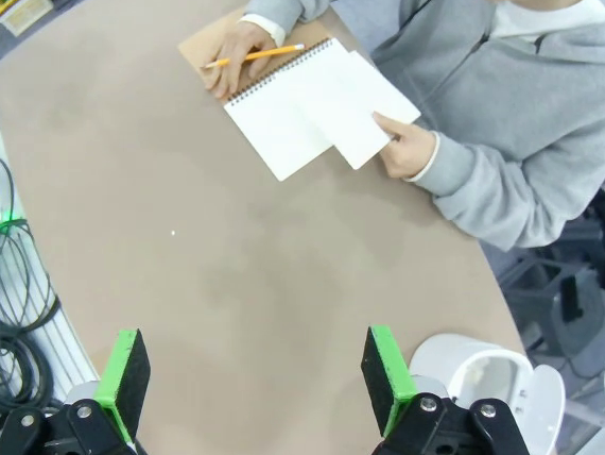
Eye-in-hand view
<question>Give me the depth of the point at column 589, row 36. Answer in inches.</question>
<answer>12.8 in.</answer>
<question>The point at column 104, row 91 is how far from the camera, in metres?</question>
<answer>0.535 m.</answer>
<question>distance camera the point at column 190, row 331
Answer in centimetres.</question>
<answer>50.9 cm.</answer>
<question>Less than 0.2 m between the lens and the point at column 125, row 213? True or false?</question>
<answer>False.</answer>
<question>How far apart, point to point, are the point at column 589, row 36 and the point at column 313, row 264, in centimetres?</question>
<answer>47.5 cm.</answer>
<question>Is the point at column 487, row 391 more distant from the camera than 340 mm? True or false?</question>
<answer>True.</answer>
